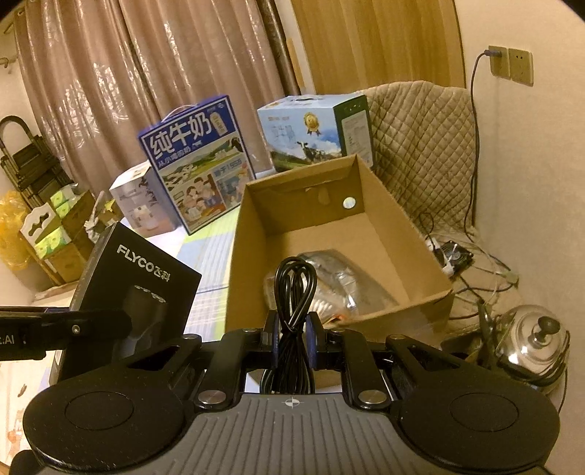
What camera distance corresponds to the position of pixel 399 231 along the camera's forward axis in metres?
0.34

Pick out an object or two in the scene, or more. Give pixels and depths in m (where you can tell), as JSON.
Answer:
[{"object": "foil pouch", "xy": [340, 273], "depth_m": 0.355}, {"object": "coiled black cable", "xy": [294, 292]}]

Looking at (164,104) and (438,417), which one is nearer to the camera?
(438,417)

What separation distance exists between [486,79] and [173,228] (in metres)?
1.00

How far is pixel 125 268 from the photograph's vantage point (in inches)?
5.94

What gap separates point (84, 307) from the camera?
125 mm

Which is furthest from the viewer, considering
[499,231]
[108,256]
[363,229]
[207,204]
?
[499,231]

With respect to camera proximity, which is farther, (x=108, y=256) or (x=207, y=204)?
(x=207, y=204)

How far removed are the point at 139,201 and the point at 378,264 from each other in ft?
1.96

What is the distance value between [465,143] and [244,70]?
1204mm

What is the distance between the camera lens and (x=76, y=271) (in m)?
1.16

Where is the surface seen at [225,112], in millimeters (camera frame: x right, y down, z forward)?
(-154, -326, 564)

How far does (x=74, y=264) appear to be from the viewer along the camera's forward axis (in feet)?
3.71

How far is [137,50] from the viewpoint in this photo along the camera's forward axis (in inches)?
42.00

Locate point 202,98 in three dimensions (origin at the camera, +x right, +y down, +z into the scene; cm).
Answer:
(-53.0, -91.5, 137.4)

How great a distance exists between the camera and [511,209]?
2.039 ft

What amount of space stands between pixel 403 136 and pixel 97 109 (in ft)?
5.97

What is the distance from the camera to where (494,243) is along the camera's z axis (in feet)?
2.46
